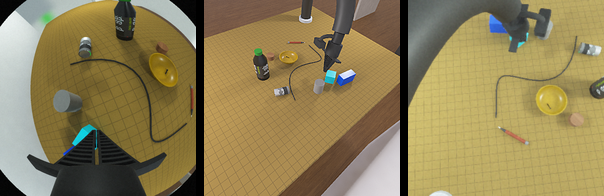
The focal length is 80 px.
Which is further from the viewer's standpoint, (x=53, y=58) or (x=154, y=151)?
(x=53, y=58)

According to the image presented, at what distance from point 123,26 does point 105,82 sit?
16.4 centimetres

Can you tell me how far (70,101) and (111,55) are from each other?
0.15 meters

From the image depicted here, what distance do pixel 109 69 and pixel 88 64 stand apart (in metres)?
0.06

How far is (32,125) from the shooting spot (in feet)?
0.97

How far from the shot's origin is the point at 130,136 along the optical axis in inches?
5.41

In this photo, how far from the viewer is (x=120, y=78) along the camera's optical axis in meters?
0.16

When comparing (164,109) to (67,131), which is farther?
(67,131)

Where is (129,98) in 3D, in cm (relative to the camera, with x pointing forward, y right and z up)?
(15.1, 6.8, 0.0)

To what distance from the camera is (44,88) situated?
8.27 inches

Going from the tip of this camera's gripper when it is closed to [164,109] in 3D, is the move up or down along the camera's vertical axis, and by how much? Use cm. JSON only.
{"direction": "up", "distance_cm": 2.7}

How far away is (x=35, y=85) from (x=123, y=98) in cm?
32.4

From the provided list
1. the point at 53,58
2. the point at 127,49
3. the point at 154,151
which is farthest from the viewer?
the point at 53,58

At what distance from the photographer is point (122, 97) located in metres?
0.15

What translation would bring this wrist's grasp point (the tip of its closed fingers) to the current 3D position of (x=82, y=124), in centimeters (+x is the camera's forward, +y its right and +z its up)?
(5.0, -3.3, -0.6)

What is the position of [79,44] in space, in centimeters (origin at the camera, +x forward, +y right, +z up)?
(20.9, -6.4, 18.7)

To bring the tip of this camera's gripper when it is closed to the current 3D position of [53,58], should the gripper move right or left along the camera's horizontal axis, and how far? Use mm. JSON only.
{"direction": "left", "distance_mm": 168}

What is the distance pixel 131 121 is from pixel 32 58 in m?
0.81

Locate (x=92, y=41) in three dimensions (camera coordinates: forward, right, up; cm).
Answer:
(19.9, -1.9, 18.8)

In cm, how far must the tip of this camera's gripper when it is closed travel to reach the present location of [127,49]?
21.8

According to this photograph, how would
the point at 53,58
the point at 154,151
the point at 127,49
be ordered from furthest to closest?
the point at 53,58, the point at 127,49, the point at 154,151

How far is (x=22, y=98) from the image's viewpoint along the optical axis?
284 millimetres

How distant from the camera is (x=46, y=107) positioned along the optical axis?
0.644ft

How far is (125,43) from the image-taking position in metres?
0.17

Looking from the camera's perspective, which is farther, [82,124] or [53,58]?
[53,58]

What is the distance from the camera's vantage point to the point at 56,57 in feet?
0.73

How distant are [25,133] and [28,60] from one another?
55.7 cm
